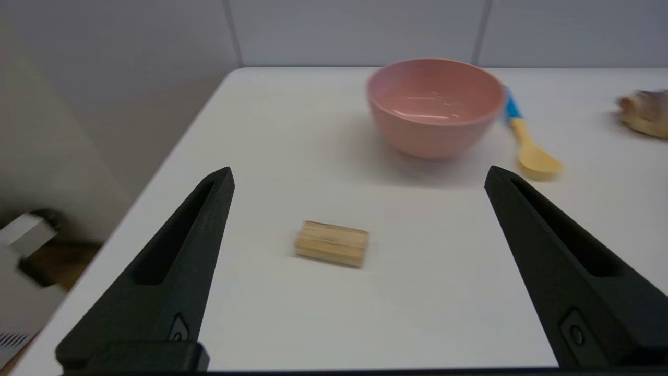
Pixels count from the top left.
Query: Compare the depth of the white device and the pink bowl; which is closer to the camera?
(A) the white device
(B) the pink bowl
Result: (B) the pink bowl
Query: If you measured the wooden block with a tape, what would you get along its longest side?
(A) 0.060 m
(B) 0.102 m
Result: (A) 0.060 m
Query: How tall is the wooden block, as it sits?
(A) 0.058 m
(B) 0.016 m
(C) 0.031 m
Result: (B) 0.016 m
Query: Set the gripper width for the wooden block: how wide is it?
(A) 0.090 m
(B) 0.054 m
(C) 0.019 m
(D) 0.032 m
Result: (D) 0.032 m
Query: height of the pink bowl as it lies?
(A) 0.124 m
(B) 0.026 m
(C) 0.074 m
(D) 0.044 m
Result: (C) 0.074 m
